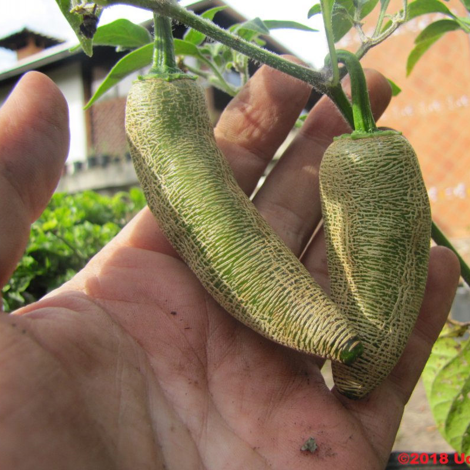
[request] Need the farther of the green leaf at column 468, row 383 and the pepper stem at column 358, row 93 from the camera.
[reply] The green leaf
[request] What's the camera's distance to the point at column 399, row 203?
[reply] 237 mm
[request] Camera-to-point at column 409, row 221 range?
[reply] 237 mm
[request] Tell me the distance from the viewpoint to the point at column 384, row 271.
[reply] 236 mm
